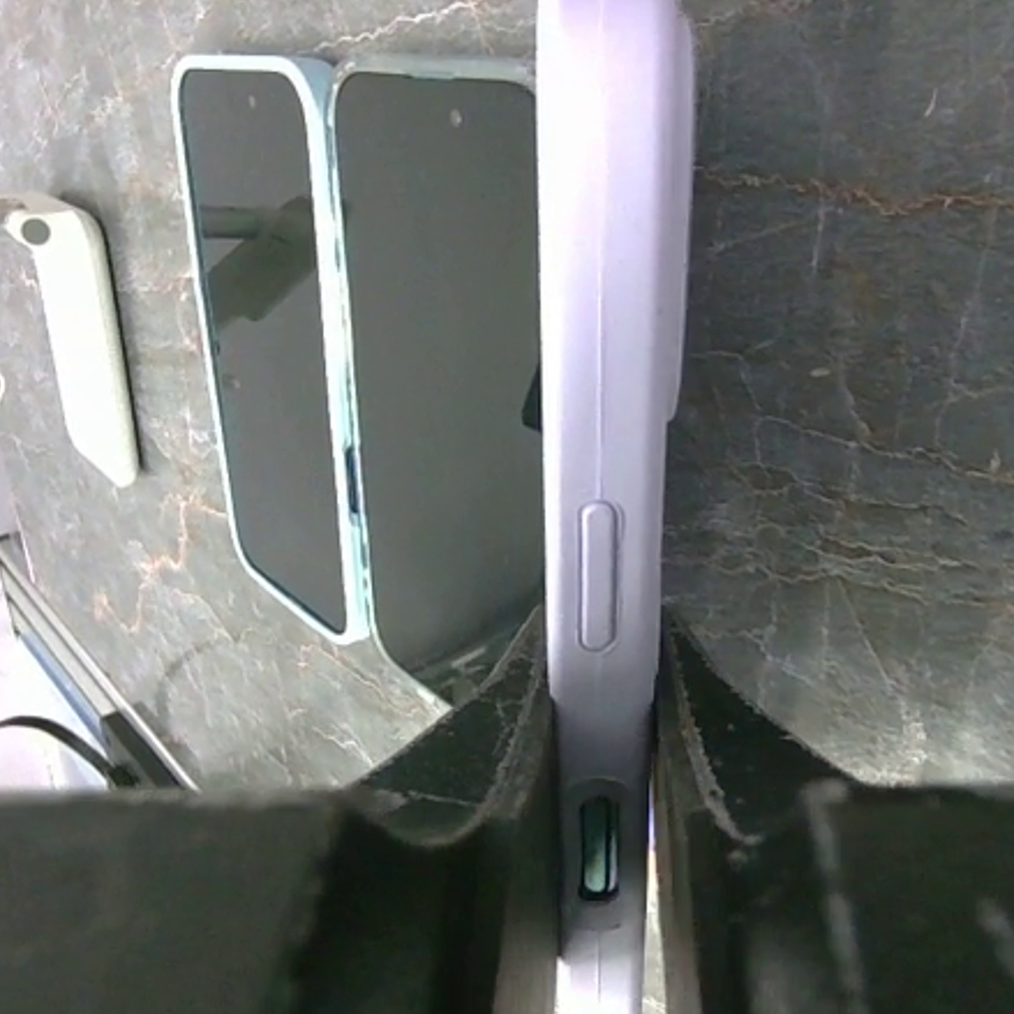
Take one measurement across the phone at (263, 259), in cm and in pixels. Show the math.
True size ~ 15.3 cm
Opposite edges: (251, 57), (286, 606)
Apparent size = sqrt((286 - 251)**2 + (606 - 57)**2) = 550 px
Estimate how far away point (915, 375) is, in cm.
12.9
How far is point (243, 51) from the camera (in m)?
0.23
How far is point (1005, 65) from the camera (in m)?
0.11
